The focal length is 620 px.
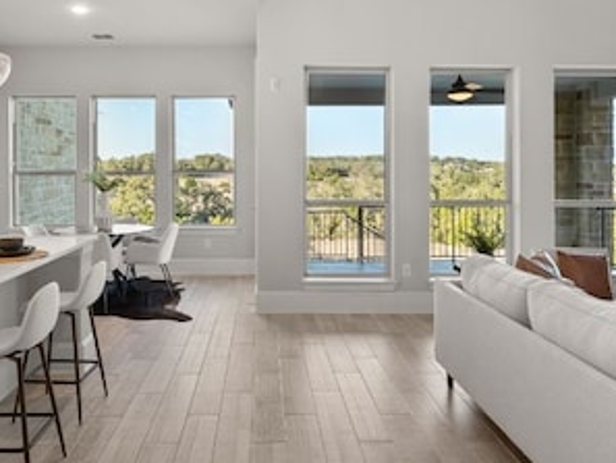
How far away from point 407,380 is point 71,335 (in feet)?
7.15

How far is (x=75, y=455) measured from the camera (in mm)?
2876

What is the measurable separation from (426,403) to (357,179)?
278cm

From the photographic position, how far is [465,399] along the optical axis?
12.3 feet

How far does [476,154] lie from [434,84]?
0.78 meters

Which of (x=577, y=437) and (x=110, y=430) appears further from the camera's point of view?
(x=110, y=430)

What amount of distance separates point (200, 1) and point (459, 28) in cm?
241

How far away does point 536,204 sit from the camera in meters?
5.87

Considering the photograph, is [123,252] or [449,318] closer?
[449,318]

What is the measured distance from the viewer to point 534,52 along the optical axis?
18.8ft

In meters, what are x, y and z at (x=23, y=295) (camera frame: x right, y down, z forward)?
(-1.77, 0.39, 3.75)

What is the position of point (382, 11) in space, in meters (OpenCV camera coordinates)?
(0.67, -2.03, 5.56)

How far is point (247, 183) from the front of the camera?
760 cm

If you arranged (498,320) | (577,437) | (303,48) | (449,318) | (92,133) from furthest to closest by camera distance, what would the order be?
(92,133)
(303,48)
(449,318)
(498,320)
(577,437)

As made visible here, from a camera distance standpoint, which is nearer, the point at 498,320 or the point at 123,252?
the point at 498,320

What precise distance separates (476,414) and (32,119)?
6347 millimetres

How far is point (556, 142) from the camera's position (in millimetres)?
5927

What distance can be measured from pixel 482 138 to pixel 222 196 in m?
3.23

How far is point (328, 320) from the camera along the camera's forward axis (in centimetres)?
550

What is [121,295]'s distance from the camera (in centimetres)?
619

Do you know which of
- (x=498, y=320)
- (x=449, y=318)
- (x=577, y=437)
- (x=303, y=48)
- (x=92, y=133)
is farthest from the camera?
(x=92, y=133)

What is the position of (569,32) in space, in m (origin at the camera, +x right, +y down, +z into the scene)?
(2.40, -1.86, 5.76)

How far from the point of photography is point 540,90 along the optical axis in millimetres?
5779
